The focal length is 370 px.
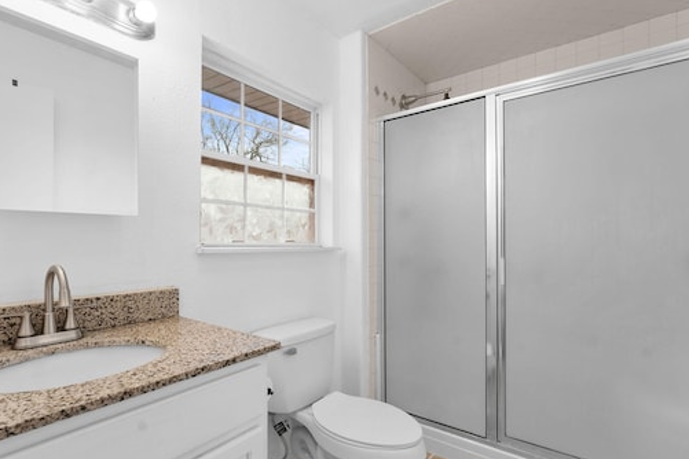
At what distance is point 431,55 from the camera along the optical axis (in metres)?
2.50

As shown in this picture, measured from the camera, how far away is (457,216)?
2022 millimetres

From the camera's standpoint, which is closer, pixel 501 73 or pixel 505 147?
pixel 505 147

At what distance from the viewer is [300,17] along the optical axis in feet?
6.70

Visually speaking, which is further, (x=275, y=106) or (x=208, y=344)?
(x=275, y=106)

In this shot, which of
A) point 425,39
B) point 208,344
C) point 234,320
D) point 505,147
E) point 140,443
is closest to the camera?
point 140,443

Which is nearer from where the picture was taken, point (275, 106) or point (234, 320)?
point (234, 320)

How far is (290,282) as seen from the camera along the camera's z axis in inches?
75.2

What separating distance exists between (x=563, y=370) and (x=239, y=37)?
2.10 m

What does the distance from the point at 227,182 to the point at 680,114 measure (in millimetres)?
1868

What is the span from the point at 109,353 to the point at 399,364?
159 centimetres

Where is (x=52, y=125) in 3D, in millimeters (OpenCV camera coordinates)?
(-906, -321, 1084)

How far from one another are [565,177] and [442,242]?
63cm

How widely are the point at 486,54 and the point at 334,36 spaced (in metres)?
0.99

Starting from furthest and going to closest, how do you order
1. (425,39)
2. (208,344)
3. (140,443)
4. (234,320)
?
(425,39)
(234,320)
(208,344)
(140,443)

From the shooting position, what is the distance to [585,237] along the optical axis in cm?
170

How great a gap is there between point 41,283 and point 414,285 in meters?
1.71

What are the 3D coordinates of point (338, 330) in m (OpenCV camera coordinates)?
(-0.04, 0.62, 2.25)

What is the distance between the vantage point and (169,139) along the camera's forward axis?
4.52ft

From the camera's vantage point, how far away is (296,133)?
216 cm

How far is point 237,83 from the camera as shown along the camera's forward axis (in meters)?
1.80

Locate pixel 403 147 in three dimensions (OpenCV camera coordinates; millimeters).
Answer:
(334, -476, 2209)

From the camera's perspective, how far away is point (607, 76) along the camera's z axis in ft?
5.45
